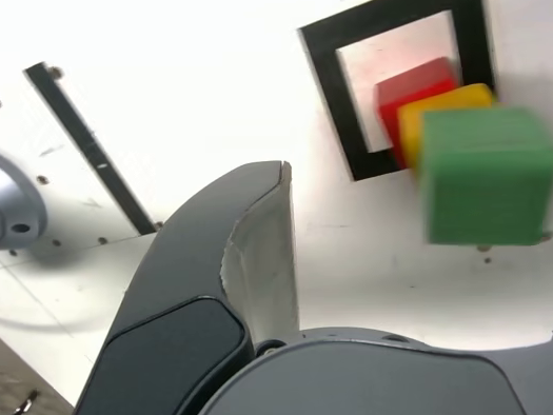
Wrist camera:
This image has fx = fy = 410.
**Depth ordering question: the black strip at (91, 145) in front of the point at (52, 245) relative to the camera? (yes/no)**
Yes.

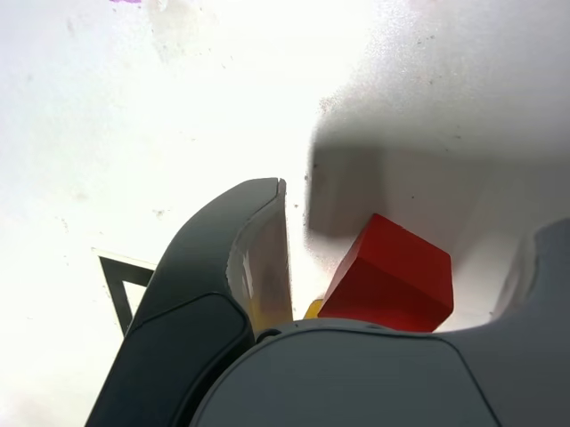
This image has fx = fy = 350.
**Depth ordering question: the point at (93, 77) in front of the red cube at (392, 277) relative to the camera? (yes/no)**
No.

